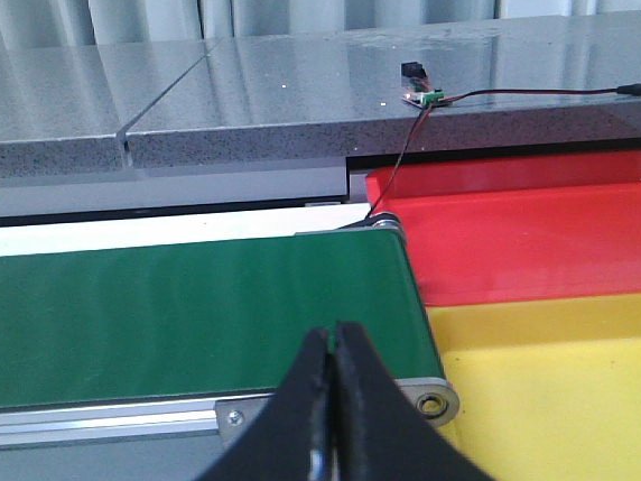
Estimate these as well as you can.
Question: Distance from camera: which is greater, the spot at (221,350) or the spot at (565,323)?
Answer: the spot at (565,323)

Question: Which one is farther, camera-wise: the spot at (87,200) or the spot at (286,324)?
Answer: the spot at (87,200)

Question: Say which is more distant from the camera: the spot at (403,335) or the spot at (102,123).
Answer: the spot at (102,123)

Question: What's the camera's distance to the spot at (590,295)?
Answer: 37.1cm

